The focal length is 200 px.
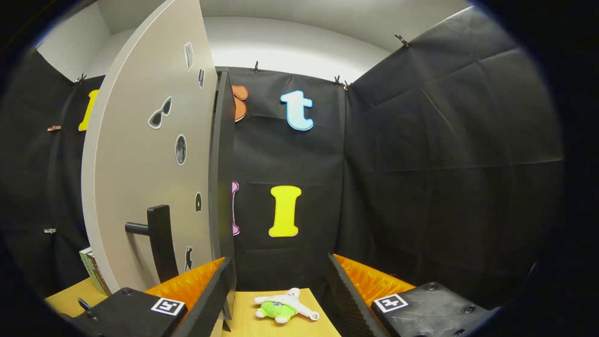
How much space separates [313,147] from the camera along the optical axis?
3.469 ft

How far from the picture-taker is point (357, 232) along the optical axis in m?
0.96

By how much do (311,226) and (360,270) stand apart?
37.74 inches

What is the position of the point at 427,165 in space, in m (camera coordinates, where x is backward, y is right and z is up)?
(-0.587, 0.460, 0.015)

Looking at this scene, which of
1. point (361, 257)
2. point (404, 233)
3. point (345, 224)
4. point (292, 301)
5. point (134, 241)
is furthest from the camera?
point (345, 224)

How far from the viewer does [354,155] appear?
105.3 centimetres

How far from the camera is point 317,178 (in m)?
1.05

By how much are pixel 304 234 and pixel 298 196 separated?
0.24m

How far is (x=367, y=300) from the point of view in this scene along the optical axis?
7.4 centimetres

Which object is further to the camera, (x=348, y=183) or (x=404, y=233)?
(x=348, y=183)

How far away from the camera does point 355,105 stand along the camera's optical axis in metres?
1.06

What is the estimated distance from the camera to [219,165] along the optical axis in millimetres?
428

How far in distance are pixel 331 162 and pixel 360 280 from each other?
1014mm

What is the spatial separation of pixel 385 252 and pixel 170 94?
94.0 centimetres

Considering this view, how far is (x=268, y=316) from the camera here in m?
0.50

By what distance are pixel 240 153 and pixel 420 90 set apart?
2.855 ft

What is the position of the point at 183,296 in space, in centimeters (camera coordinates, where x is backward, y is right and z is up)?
(-7.0, -6.1, -8.1)

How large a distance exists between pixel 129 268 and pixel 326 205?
3.386 ft

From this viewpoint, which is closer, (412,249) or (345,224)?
(412,249)

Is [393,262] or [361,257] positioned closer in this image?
[393,262]

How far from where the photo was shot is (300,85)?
1071 millimetres

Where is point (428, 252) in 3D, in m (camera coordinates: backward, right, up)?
(-0.518, 0.472, -0.329)

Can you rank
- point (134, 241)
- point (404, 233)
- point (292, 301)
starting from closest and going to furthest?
point (134, 241), point (292, 301), point (404, 233)
